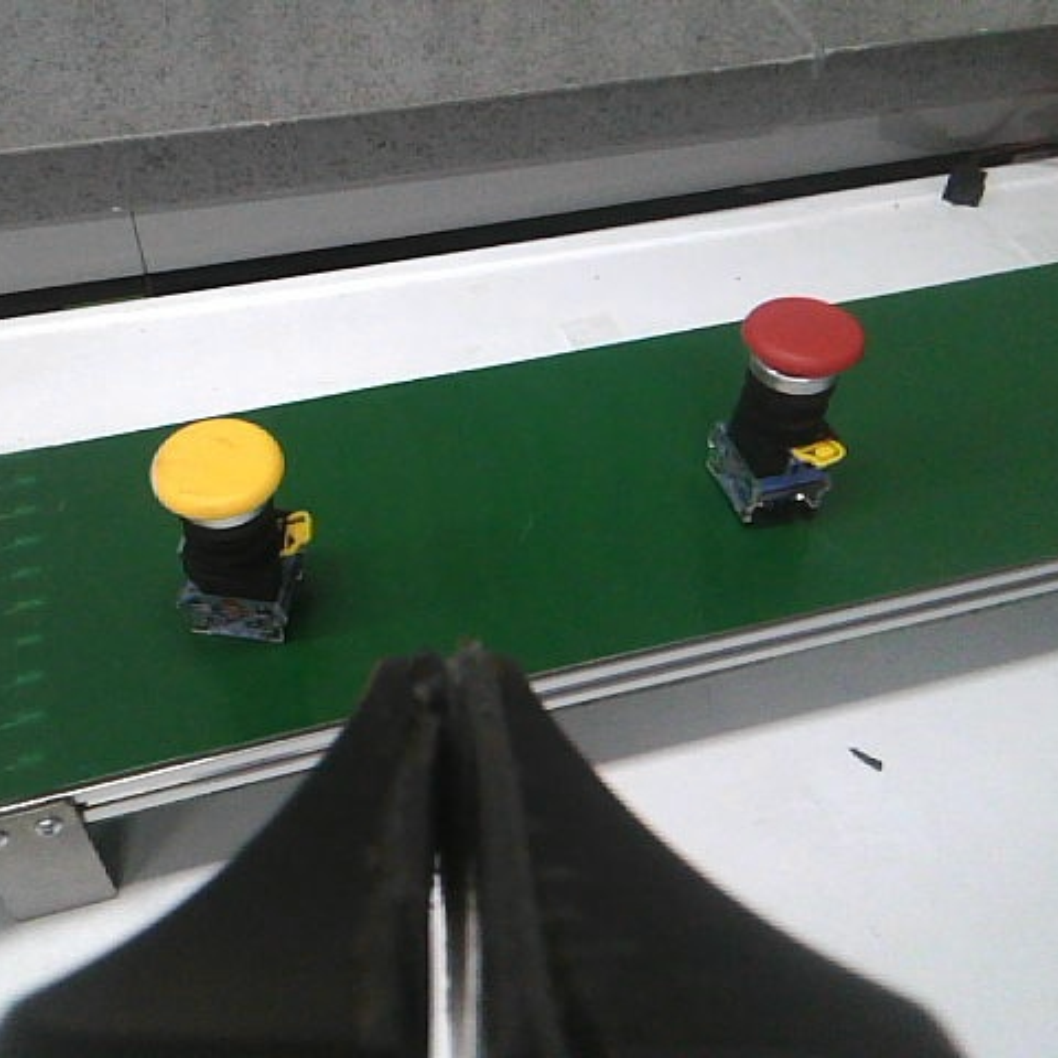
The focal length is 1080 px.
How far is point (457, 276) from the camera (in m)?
0.61
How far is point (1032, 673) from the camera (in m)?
0.44
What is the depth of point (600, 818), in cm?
7.9
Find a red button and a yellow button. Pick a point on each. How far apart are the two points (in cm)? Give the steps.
Red button: pixel (801, 336), depth ≈ 35.3 cm
Yellow button: pixel (217, 468), depth ≈ 31.7 cm
Gap in the image plane ≈ 18.7 cm
Depth gap = 35.3 − 31.7 = 3.6 cm
Total distance = √(gap in the image plane² + depth gap²) = √(18.7² + 3.6²) = 19.0 cm
